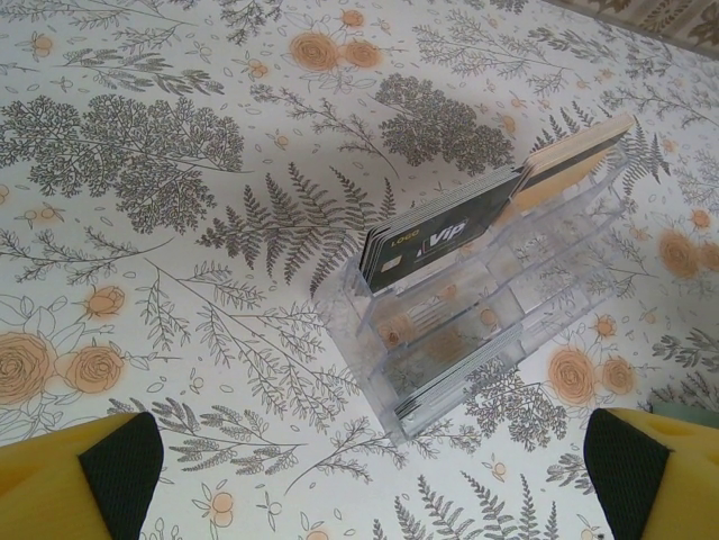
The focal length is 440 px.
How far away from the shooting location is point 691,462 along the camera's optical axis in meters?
0.07

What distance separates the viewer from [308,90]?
1.135 ft

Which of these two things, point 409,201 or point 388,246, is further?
point 409,201

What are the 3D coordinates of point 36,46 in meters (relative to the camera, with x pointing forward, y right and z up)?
(0.300, -0.226, 0.155)

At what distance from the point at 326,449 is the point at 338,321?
8.0 cm

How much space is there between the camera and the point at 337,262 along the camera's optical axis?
30.5cm

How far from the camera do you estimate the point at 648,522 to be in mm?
74

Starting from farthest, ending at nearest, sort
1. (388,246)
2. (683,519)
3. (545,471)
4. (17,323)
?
(545,471) → (17,323) → (388,246) → (683,519)

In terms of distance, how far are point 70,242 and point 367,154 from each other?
211 millimetres

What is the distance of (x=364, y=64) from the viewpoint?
36.9cm

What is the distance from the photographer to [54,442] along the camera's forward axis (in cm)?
7.6

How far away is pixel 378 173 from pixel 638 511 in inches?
11.35

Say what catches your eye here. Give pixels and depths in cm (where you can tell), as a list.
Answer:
- clear card stand (472, 326)
- clear box (494, 338)
- dark card (433, 239): 21.5 cm

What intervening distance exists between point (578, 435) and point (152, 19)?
0.44 meters

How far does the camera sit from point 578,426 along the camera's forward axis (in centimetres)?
31.2

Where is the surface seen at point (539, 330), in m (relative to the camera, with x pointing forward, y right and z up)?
(0.329, 0.133, -0.045)

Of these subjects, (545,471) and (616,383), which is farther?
(616,383)

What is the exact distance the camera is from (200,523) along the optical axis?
9.28 inches
